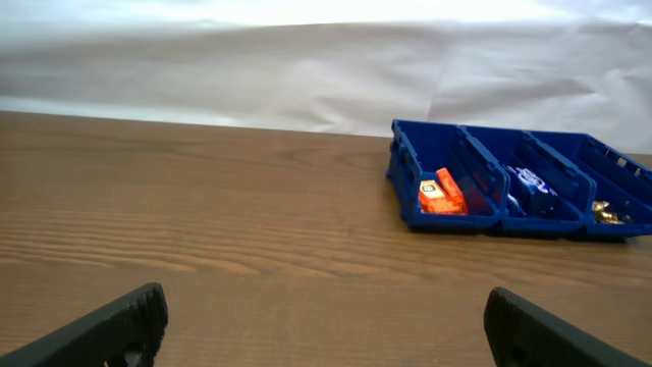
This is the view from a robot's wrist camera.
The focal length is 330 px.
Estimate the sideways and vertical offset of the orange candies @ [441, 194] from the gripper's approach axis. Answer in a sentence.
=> Move the gripper 133 millimeters to the right and 119 millimeters down.
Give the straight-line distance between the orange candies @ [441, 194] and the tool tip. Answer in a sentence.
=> Distance is 347 millimeters.
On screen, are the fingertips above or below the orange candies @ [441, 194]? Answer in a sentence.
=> In the camera image, the fingertips are below the orange candies @ [441, 194].
